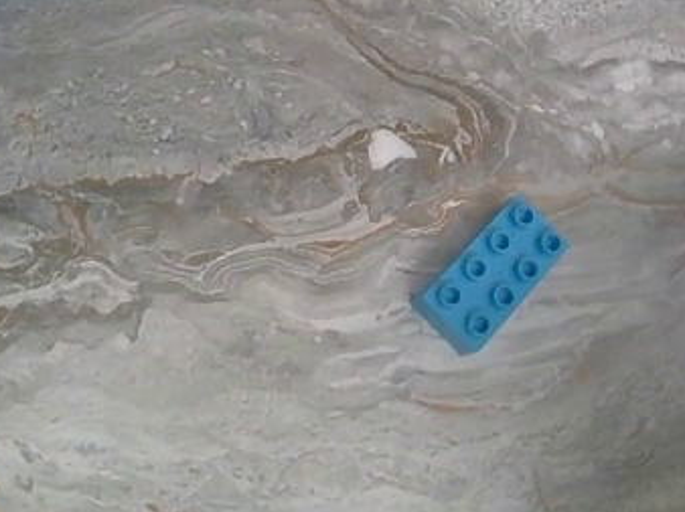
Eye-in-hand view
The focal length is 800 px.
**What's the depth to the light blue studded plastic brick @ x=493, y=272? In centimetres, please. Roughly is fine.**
33 cm

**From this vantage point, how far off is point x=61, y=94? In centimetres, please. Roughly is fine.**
33 cm

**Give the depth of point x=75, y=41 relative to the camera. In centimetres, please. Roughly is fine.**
33 cm

